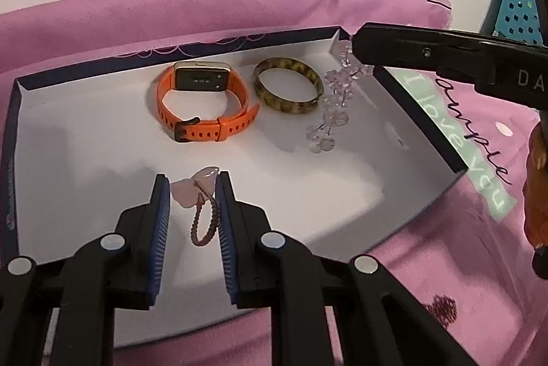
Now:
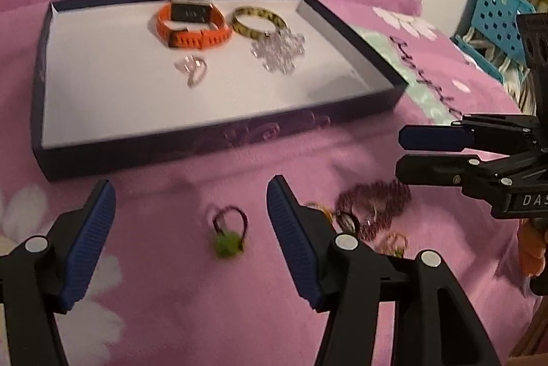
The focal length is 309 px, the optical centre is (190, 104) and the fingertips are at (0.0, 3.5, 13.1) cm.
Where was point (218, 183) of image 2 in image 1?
[248, 352]
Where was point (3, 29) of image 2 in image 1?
out of view
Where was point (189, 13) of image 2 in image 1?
[199, 80]
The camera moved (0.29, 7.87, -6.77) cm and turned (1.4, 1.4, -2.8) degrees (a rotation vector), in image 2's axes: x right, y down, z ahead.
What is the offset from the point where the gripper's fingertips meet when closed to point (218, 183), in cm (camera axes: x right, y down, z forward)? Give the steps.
Match in image 1: (248, 352)
Lens distortion: too large to triangulate
Estimated depth ~ 17.8 cm
Right of the camera = (x - centre x) * depth / focal length = (218 - 190) * 17.8 / 309 = 1.6 cm
Down from the camera = (y - centre y) * depth / focal length = (183 - 104) * 17.8 / 309 = 4.6 cm
From the fingertips = (right, down, depth) - fingertips = (1.6, 4.6, 17.8) - (0.0, 3.5, 13.1) = (1.6, 1.1, 4.7) cm
Would the fingertips close on that exact spot? no
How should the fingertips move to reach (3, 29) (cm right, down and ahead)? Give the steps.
Match in image 1: out of view, so can't triangulate
Estimated depth ~ 26.4 cm
Right of the camera ~ -18.9 cm
Down from the camera ~ -7.6 cm
From the fingertips = (right, down, depth) - fingertips = (-18.9, -7.6, 26.4) - (0.0, 3.5, 13.1) = (-18.9, -11.1, 13.3) cm
Would the fingertips close on that exact spot? no
